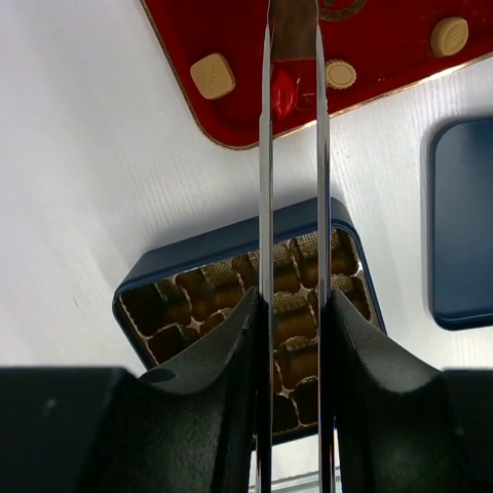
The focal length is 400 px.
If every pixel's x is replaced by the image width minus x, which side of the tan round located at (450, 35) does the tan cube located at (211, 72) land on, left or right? Right.
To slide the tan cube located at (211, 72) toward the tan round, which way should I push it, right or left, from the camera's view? Right.
